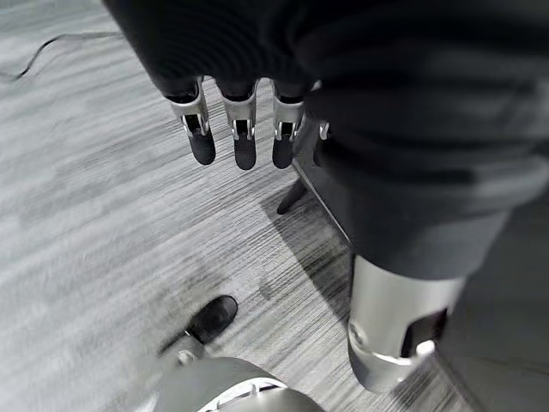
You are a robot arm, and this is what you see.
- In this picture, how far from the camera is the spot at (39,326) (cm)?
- 52.5 centimeters, roughly.
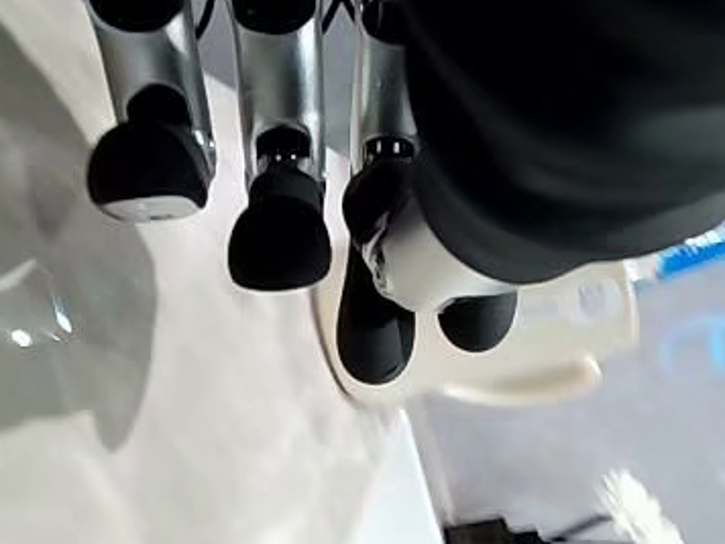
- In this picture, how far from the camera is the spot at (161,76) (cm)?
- 13.7 centimeters, roughly.
